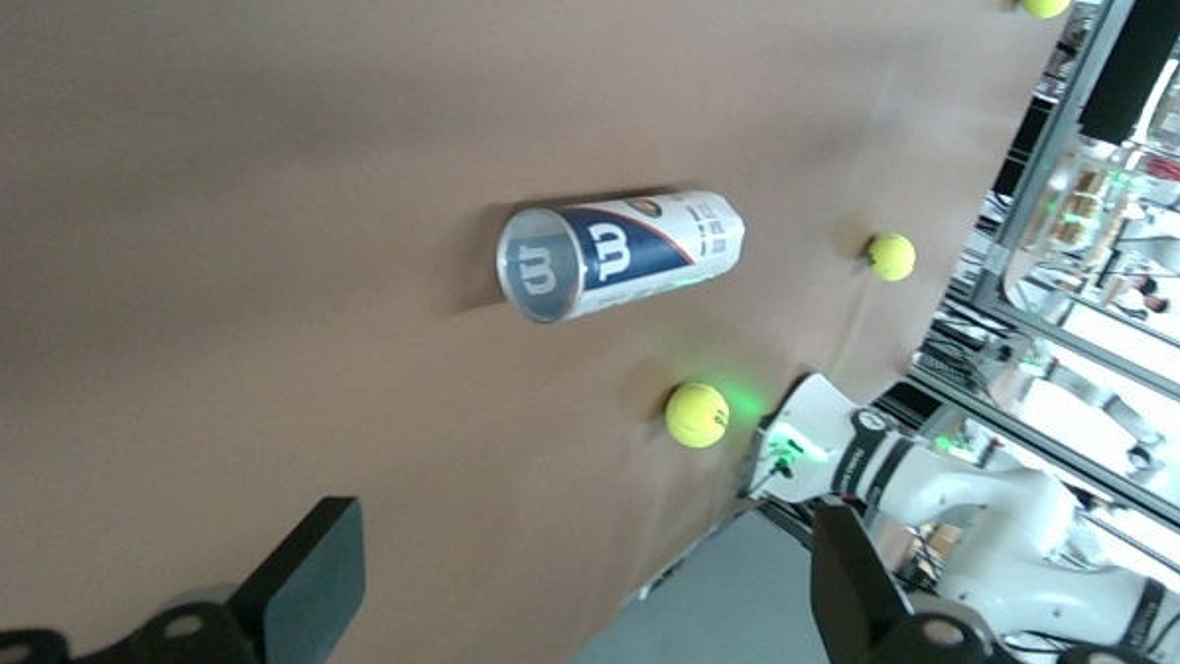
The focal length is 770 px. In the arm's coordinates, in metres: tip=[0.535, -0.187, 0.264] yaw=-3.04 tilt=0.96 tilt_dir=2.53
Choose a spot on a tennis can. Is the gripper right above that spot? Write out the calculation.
Tennis can: pixel (619, 255)
Spot straight below the gripper: (126, 145)
Gap right in the image ≈ 0.231 m
Gap up in the image ≈ -0.160 m
Image right, in the arm's axes = (cos(yaw), sin(yaw)) = (cos(-3.04), sin(-3.04)) = (-0.995, -0.101)
Image up, in the arm's axes = (-sin(yaw), cos(yaw)) = (0.101, -0.995)
Move = gap right * image right + gap up * image up = 0.231 * (-0.995, -0.101) + (-0.160) * (0.101, -0.995) = (-0.246, 0.136) m
Goal = tip + move = (0.535, -0.187) + (-0.246, 0.136) = (0.289, -0.051) m
Length of the move = sqrt((-0.246)^2 + 0.136^2) = 0.281 m
Lined up (within 0.02 m)? 0.281 >= 0.02, so no
